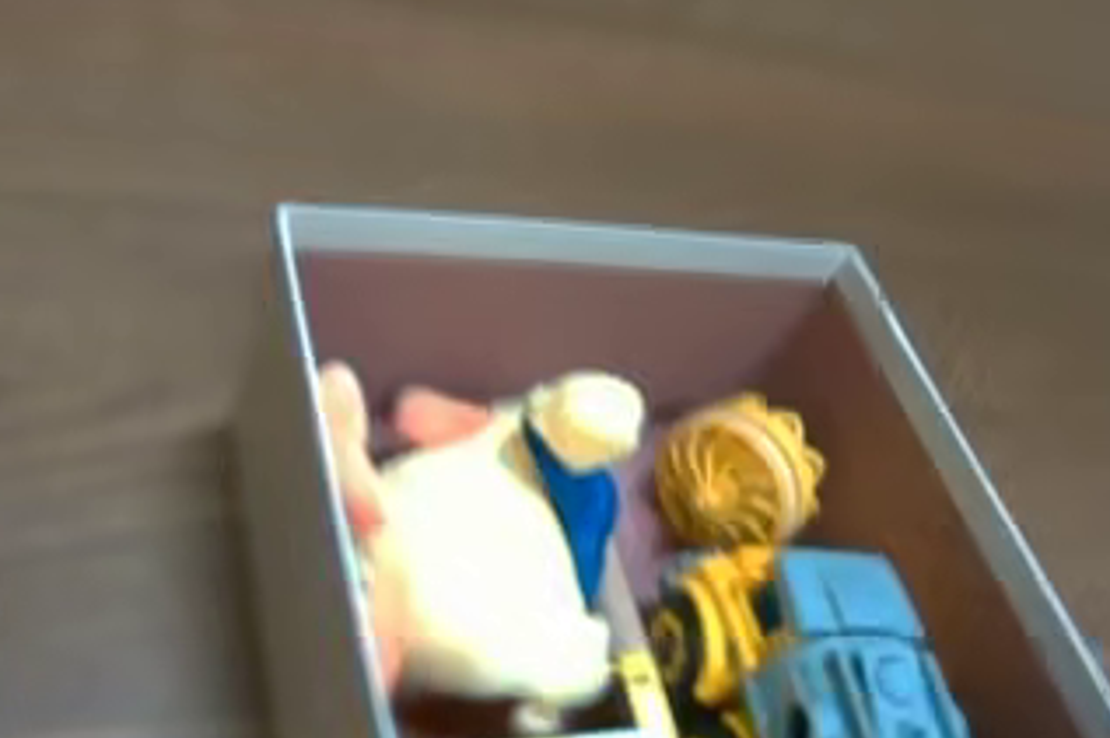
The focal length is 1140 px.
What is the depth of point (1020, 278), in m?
0.556
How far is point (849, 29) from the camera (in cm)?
62.6
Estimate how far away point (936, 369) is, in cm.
49.5
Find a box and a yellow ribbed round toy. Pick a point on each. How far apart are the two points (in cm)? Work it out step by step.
Box: pixel (474, 306), depth ≈ 34.2 cm
Yellow ribbed round toy: pixel (737, 463), depth ≈ 36.5 cm
Difference across the image ≈ 9.7 cm
Depth difference = 36.5 - 34.2 = 2.3 cm
Straight-line distance = √(difference across the image² + depth difference²) = √(9.7² + 2.3²) = 10.0 cm
